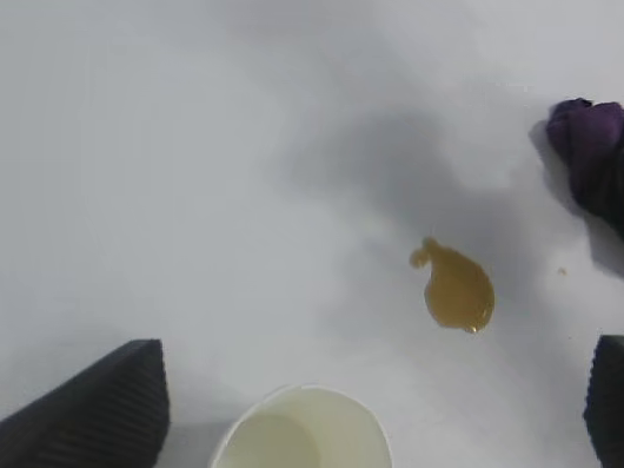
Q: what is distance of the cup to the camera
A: about 11.1 inches
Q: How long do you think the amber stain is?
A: about 2.3 inches
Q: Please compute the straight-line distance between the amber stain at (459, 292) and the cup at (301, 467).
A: about 5.1 inches
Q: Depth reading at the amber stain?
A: about 13.8 inches
